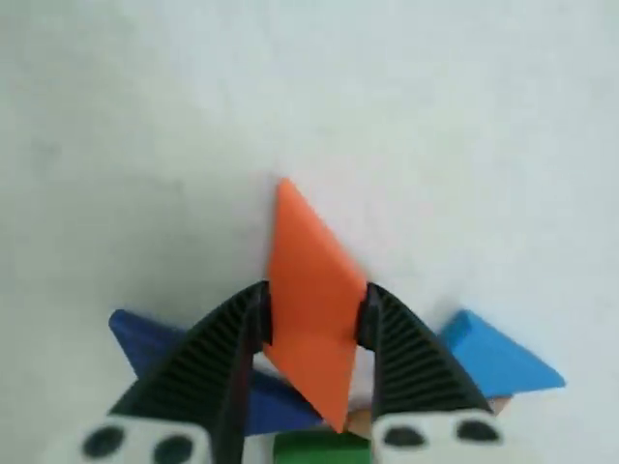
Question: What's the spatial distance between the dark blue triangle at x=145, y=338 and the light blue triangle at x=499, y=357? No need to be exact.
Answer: 0.09 meters

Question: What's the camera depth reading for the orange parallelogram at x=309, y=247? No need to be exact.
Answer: 0.11 meters

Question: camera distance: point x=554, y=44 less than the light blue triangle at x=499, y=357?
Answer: Yes

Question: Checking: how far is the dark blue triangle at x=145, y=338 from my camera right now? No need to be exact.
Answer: 0.12 meters

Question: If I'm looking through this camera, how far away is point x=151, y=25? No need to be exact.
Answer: 0.10 meters

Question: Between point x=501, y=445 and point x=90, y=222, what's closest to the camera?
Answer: Point x=501, y=445

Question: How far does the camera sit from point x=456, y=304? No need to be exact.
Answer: 0.12 meters

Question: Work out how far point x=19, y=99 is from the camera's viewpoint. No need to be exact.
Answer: 0.10 meters

